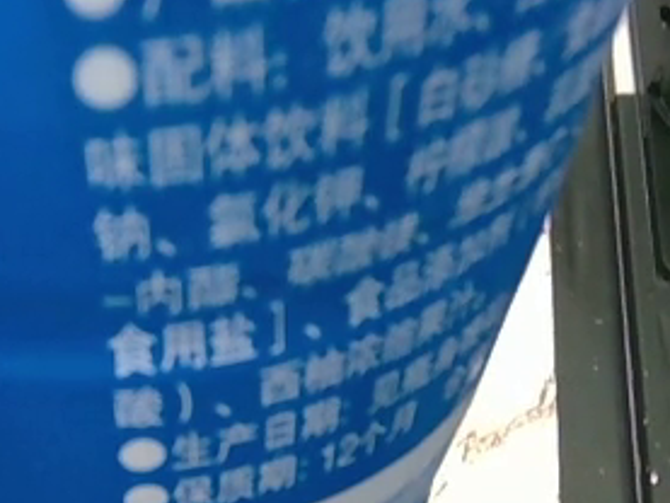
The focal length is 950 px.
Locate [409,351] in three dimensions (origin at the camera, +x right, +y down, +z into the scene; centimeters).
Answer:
(0.5, 0.6, 6.1)

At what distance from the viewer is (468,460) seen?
425 millimetres

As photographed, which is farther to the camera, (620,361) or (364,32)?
(620,361)

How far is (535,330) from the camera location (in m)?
0.459

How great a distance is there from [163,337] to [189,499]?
0.042ft

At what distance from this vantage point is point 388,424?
0.209 ft

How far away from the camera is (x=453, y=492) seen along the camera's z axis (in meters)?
0.416

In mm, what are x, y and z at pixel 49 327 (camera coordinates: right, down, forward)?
(-15, 4, 50)

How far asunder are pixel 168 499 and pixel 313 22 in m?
0.030

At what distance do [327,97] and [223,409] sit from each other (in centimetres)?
1.9

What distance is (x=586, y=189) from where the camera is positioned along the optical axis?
1.652 ft

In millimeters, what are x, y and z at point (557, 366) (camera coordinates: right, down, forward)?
(100, 53, 451)

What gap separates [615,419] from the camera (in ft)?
1.447

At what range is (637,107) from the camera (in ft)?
1.727

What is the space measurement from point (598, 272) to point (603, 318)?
0.081ft

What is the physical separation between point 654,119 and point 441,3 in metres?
0.494

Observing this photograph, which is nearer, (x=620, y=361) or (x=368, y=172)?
(x=368, y=172)

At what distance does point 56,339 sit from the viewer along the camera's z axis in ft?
0.166

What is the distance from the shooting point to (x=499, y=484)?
41.9cm

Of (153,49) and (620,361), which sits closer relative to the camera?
(153,49)

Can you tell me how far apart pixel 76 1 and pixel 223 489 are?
32 millimetres
